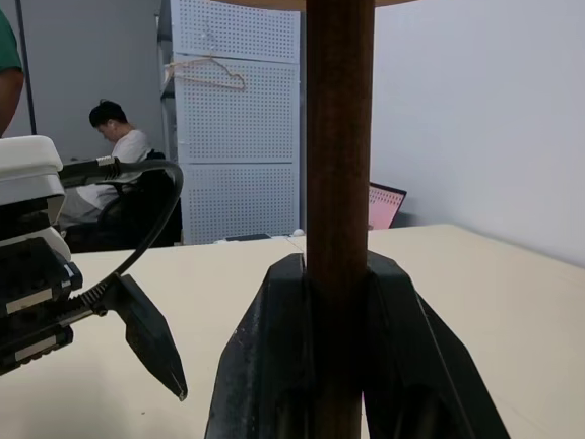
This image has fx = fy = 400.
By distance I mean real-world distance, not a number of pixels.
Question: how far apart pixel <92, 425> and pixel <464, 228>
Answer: 76.9 centimetres

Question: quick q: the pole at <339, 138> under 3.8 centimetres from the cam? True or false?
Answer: False

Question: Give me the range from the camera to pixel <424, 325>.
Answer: 6.6 centimetres

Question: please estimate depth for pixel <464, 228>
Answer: 84.6 centimetres

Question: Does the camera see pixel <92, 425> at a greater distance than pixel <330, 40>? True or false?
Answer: True

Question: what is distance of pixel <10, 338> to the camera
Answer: 17.8 centimetres

